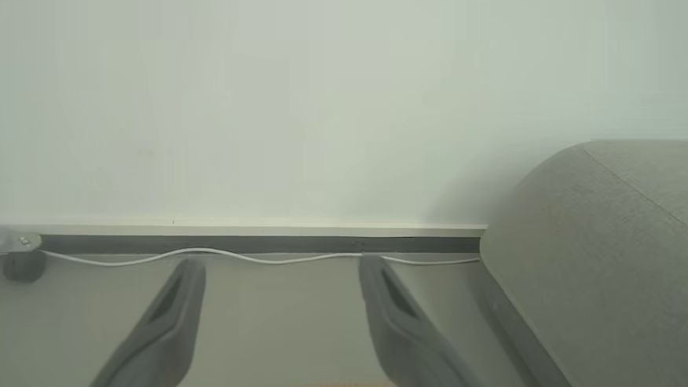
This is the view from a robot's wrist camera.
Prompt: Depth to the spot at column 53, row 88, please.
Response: Approximately 48.1 cm

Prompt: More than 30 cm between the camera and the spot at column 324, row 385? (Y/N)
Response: Y

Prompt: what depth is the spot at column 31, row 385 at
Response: Approximately 43.0 cm

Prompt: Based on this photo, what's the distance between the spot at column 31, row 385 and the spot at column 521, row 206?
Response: Approximately 75.0 cm

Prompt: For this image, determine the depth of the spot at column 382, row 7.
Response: Approximately 53.5 cm

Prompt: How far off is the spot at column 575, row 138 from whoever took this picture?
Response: Approximately 75.3 cm

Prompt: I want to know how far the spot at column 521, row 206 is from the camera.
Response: Approximately 61.5 cm

